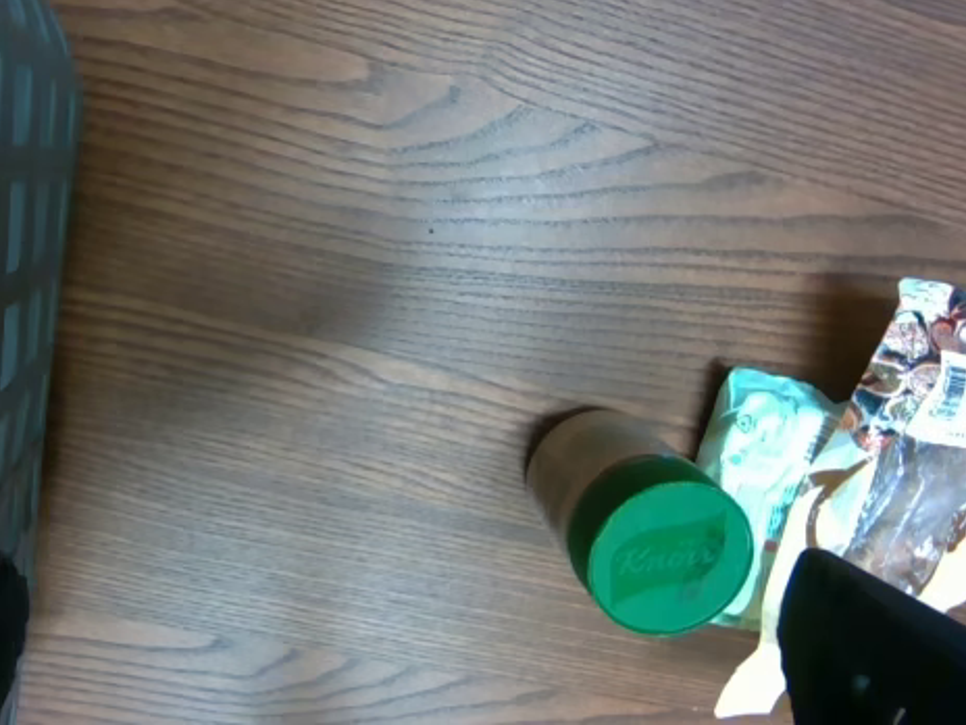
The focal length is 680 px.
approx. length of the green-lidded jar = 4 inches
closest to lens, the green-lidded jar or the white barcode label = the green-lidded jar
Euclidean the white barcode label located at <950, 421>–the teal packet located at <773, 415> = 3 inches
